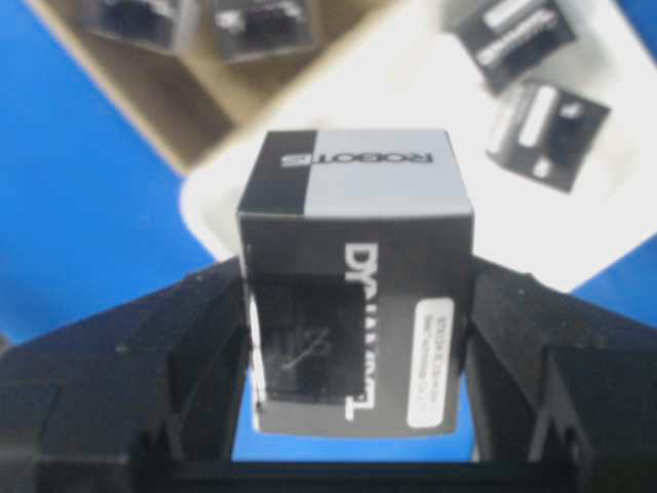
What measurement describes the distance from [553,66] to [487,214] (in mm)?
104

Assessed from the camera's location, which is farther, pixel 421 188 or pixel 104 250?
pixel 104 250

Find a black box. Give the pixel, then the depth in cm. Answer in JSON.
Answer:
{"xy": [355, 293], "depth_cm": 13.1}

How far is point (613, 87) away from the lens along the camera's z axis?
1.400 ft

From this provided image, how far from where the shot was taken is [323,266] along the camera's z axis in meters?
0.129

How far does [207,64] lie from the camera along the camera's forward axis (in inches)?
17.09

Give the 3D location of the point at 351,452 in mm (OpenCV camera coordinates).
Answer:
(22, 158, 537)

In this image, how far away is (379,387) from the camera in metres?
0.143

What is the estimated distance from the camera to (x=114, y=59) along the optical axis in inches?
15.60

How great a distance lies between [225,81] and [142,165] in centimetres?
8.2

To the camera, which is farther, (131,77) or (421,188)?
(131,77)

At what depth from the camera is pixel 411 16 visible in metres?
0.414

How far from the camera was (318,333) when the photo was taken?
0.137 metres

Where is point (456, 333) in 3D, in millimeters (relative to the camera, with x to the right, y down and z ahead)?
(27, 16, 136)

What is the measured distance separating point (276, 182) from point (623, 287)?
16.15 inches

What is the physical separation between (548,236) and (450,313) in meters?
0.357

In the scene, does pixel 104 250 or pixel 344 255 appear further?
pixel 104 250

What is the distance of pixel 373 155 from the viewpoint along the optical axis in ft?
0.485
